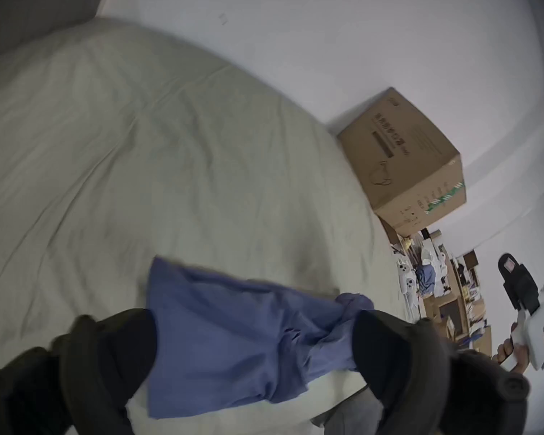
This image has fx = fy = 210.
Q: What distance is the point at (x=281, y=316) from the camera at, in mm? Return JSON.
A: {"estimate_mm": 265}
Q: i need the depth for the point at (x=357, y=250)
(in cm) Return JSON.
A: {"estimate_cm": 55.7}
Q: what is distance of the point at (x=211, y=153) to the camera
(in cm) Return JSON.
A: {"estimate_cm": 35.4}
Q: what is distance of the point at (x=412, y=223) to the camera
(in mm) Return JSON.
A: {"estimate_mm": 1016}
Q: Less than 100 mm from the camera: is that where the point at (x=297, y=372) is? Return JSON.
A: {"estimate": false}
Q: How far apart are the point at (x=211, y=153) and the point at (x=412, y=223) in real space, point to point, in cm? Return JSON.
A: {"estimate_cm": 114.5}
